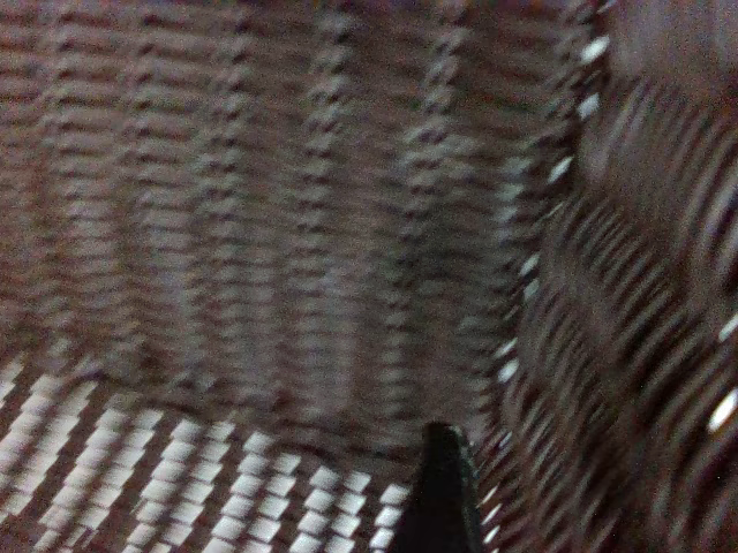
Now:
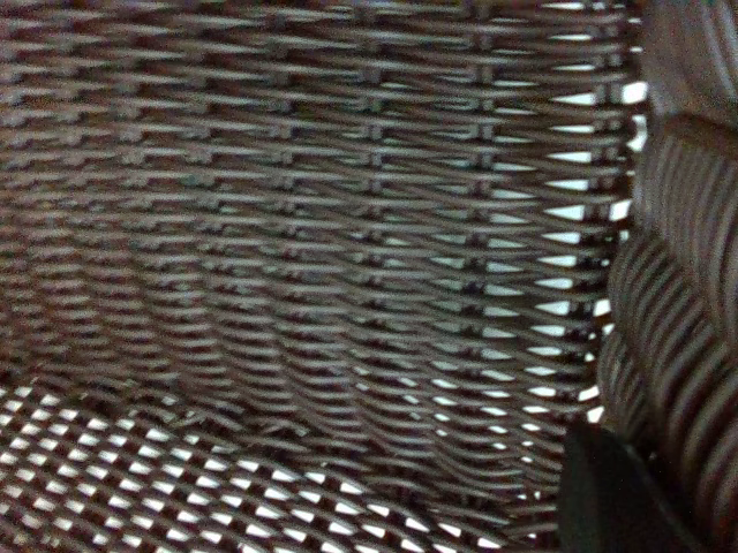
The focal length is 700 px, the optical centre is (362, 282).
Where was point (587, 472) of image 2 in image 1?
on the gripper
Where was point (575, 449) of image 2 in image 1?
on the gripper
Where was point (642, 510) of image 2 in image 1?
on the gripper
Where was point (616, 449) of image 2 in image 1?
on the gripper
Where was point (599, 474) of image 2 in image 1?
on the gripper
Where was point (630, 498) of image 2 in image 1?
on the gripper
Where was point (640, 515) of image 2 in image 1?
on the gripper
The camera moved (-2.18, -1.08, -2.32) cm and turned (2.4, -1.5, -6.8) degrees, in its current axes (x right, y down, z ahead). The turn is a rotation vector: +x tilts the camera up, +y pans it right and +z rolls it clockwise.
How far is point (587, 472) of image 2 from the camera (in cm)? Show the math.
In image 1: it moves with the camera, so can't triangulate
Estimated depth ≈ 10.5 cm
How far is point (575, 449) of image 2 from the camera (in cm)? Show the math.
In image 1: it moves with the camera, so can't triangulate
Estimated depth ≈ 11.4 cm
